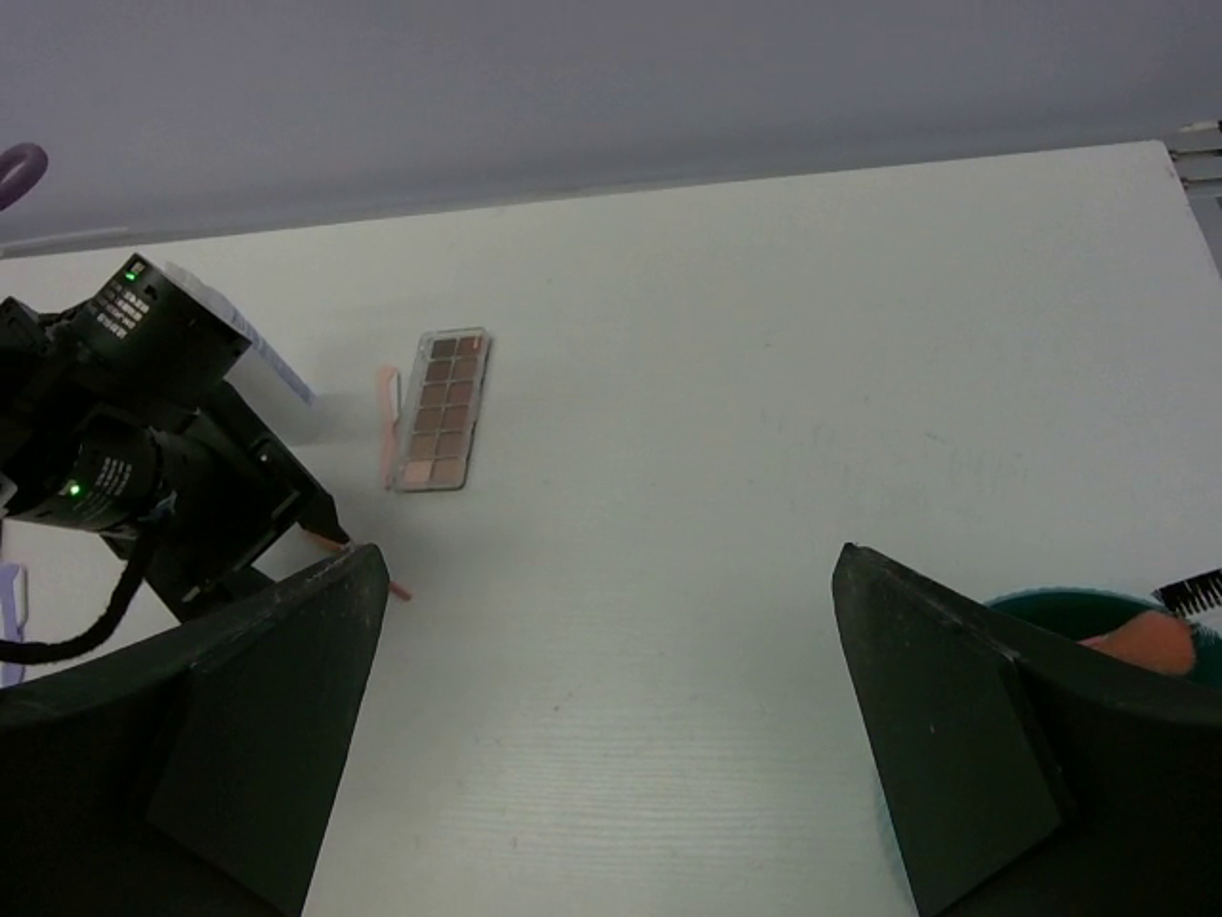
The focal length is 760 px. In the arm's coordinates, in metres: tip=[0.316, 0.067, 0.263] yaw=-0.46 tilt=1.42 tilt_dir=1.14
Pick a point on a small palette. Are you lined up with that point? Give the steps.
Small palette: pixel (440, 411)
Going straight down, the gripper lands at: (722, 780)
Offset right in the image: about -0.174 m
Offset up in the image: about 0.243 m
Image right, in the arm's axes = (cos(yaw), sin(yaw)) = (cos(-0.46), sin(-0.46)) = (0.896, -0.444)
Image up, in the arm's axes = (-sin(yaw), cos(yaw)) = (0.444, 0.896)
Move = offset right * image right + offset up * image up = -0.174 * (0.896, -0.444) + 0.243 * (0.444, 0.896) = (-0.048, 0.295) m
Goal = tip + move = (0.316, 0.067) + (-0.048, 0.295) = (0.268, 0.362) m
Distance to move = sqrt((-0.048)^2 + 0.295^2) = 0.299 m
Lined up (within 0.02 m)? 0.299 >= 0.02, so no
